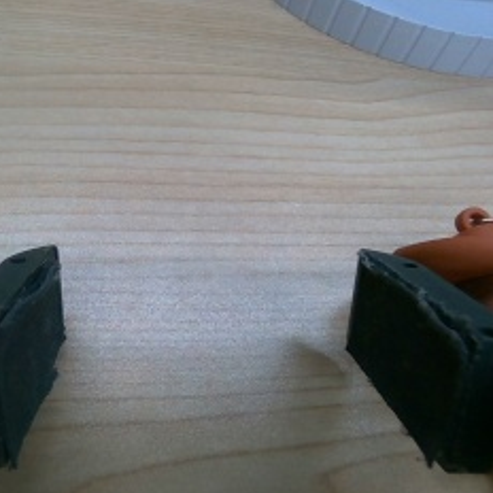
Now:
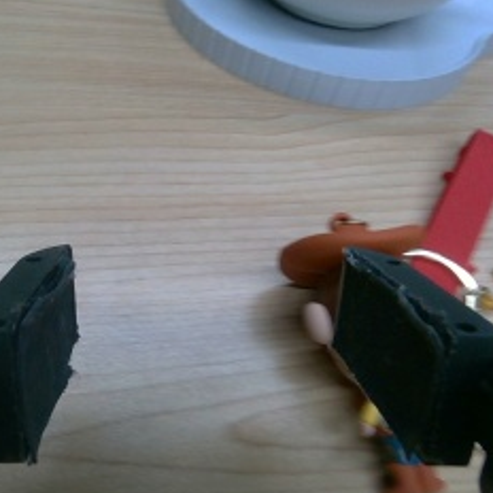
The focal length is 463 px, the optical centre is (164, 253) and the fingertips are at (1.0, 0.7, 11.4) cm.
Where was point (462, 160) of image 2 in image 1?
out of view
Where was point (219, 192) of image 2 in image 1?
[301, 170]
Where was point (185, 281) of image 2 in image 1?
[261, 281]
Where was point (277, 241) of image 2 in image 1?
[372, 235]
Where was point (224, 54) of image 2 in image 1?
[306, 0]
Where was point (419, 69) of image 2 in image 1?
out of view
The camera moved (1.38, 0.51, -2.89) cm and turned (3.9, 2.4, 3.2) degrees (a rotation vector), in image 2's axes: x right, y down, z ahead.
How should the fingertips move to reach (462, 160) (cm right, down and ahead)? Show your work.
Match in image 1: out of view, so can't triangulate
Depth by eye ≈ 18.5 cm
Right of the camera = (x − centre x) × depth ÷ focal length = (462 − 164) × 18.5 ÷ 463 = 11.9 cm
Down from the camera = (y − centre y) × depth ÷ focal length = (160 − 253) × 18.5 ÷ 463 = -3.7 cm
From the fingertips = (right, down, depth) − fingertips = (11.9, -3.7, 18.5) − (1.0, 0.7, 11.4) = (10.9, -4.4, 7.1) cm
Between the fingers? no
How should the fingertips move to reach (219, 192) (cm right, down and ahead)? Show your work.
Match in image 1: (301, 170)
Lens distortion: small
Corrected for the turn = (301, 170) rotated by (-3.9, -2.4, -3.2) degrees = (275, 196)
Disparity in x = 275 − 219 = 56 px
Pixels from centre = 275 − 164 = 111 px
Depth = (focal length × move right − pixels from centre × move ahead) ÷ disparity = (463 × 1.38 − 111 × (-2.89)) ÷ 56 = (638.94 − (-320.79)) ÷ 56 = 959.73 ÷ 56 = 17.1 cm
Right of the camera = (x − centre x) × depth ÷ focal length = (219 − 164) × 17.1 ÷ 463 = 2.0 cm
Down from the camera = (y − centre y) × depth ÷ focal length = (192 − 253) × 17.1 ÷ 463 = -2.3 cm
From the fingertips = (right, down, depth) − fingertips = (2.0, -2.3, 17.1) − (1.0, 0.7, 11.4) = (1.0, -3.0, 5.7) cm
Between the fingers? no
